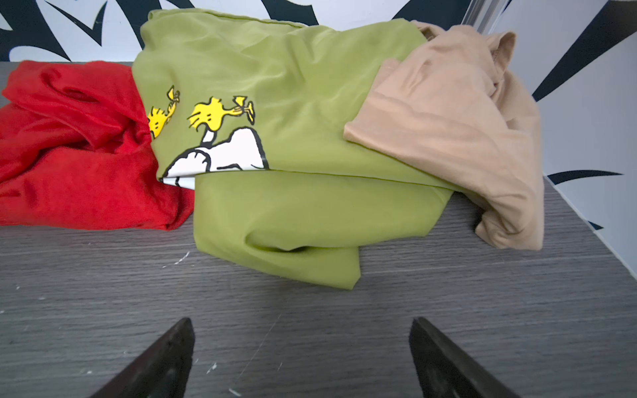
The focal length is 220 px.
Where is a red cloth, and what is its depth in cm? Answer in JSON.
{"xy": [78, 163], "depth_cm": 15.5}
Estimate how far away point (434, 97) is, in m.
0.166
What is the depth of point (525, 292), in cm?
15.4
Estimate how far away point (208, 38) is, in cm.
22.1
